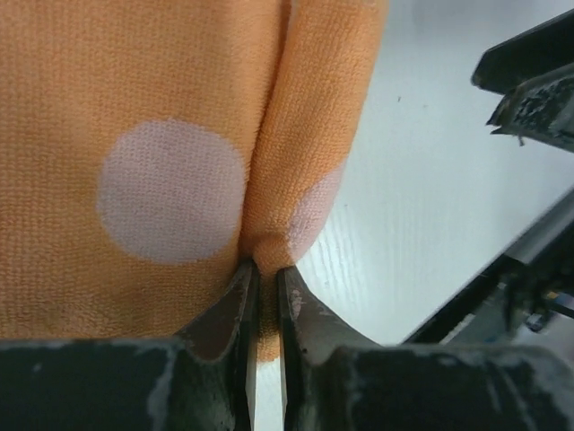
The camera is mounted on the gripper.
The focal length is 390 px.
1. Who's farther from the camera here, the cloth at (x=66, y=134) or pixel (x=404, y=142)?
pixel (x=404, y=142)
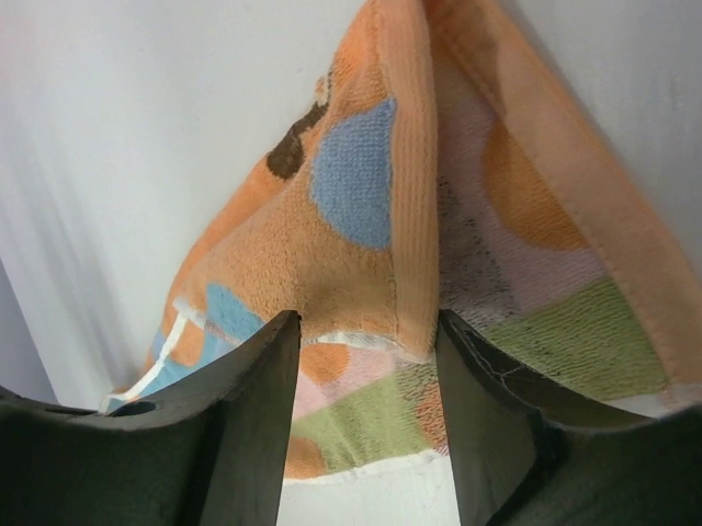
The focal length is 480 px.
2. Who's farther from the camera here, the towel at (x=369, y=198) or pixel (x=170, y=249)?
pixel (x=170, y=249)
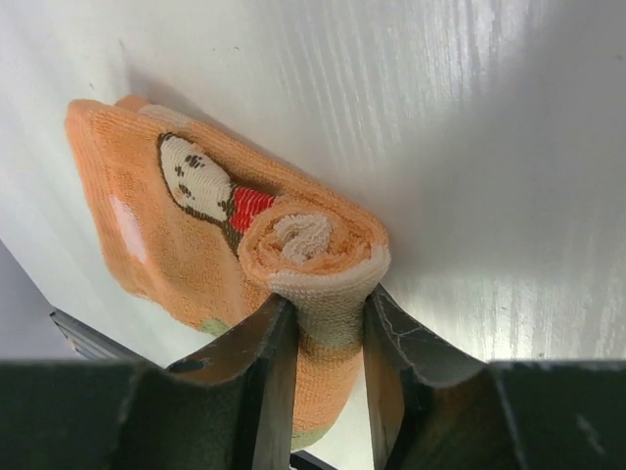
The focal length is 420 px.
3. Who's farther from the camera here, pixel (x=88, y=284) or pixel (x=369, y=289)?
pixel (x=88, y=284)
